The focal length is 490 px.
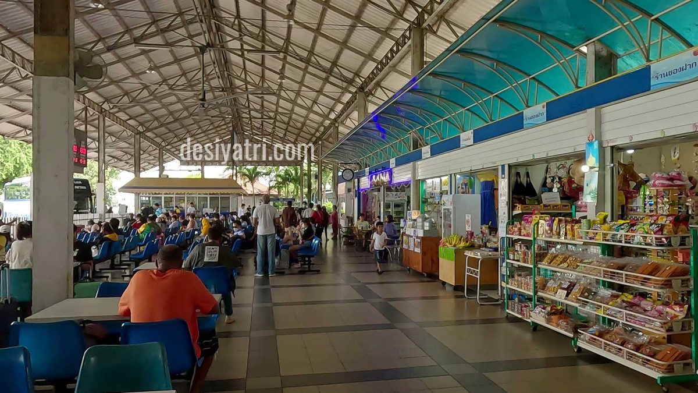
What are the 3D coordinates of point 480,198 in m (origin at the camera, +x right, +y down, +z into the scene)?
(2.32, 0.03, 8.73)

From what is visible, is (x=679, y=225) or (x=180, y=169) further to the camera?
(x=180, y=169)

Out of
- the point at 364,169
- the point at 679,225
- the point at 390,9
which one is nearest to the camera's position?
the point at 679,225

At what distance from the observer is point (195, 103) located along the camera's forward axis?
2417cm

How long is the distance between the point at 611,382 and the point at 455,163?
5622 millimetres

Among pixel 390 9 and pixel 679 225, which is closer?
pixel 679 225

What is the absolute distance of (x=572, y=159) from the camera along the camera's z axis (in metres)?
6.45

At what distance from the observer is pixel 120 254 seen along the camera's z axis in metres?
9.92

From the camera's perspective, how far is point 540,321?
5.15m

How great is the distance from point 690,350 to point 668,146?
2.65m

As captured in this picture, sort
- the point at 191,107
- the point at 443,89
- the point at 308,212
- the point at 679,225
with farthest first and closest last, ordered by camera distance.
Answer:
the point at 191,107 > the point at 308,212 > the point at 443,89 > the point at 679,225

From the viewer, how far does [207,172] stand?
40.6 m

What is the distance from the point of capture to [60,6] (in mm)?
4684

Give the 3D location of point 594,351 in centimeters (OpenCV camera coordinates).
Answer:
(211, 133, 426)

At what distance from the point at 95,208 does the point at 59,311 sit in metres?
19.3

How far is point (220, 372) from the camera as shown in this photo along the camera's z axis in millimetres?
4117

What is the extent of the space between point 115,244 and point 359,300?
16.5 feet

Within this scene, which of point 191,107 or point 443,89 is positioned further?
point 191,107

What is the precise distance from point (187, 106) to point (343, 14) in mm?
15211

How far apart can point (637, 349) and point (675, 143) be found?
2091 millimetres

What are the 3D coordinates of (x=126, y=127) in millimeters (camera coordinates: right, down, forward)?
(-10573, -3289, 23516)

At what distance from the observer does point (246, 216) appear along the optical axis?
604 inches

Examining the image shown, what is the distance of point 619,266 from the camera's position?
4266 millimetres
